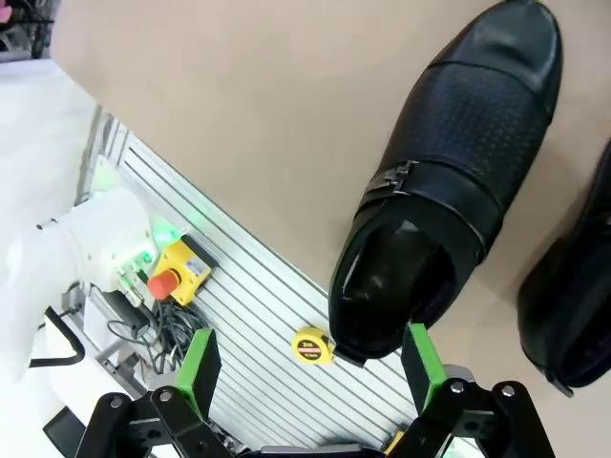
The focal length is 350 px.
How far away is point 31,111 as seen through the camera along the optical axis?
3.566ft

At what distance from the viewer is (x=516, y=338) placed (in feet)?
0.86

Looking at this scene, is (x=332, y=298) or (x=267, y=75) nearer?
(x=332, y=298)

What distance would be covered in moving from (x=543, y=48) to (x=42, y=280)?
599mm

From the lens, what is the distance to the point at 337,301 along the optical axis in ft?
0.70

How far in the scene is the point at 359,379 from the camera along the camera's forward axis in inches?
20.51

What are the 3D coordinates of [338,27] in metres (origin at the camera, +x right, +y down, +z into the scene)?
(0.024, -0.158, 0.228)

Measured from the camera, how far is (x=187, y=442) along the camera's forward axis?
0.07 m

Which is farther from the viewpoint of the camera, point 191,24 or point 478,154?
point 191,24

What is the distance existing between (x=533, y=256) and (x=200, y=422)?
0.26m

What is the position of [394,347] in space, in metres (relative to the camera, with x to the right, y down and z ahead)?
(0.056, 0.071, 0.208)

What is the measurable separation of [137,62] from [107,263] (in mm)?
327

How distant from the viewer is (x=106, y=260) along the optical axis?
489mm

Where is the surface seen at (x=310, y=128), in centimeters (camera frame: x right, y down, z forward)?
(0.3, -8.6, 26.8)

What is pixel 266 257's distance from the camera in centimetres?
50.5

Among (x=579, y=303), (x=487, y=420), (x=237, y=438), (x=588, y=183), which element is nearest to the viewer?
(x=487, y=420)

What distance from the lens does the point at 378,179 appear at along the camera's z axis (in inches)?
7.88

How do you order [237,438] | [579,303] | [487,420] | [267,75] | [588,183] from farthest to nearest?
[237,438]
[267,75]
[588,183]
[579,303]
[487,420]

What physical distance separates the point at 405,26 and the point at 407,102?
0.201ft

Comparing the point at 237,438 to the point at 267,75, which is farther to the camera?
the point at 237,438

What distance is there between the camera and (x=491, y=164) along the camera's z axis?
16.9 cm

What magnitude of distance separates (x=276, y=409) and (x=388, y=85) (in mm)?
619

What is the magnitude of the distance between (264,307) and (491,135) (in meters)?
0.44
